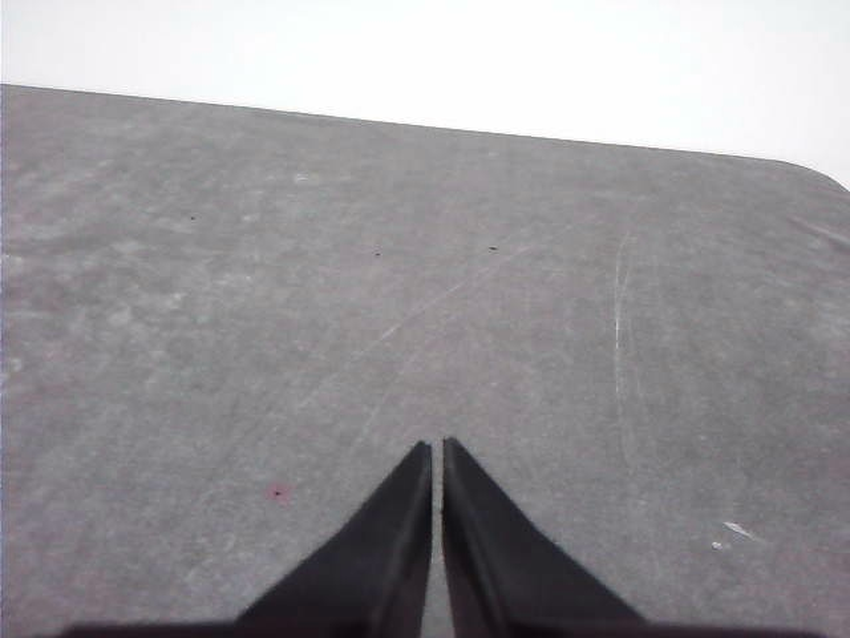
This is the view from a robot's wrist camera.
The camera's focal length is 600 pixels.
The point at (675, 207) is 0 cm above the table.
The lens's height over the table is 21 cm.
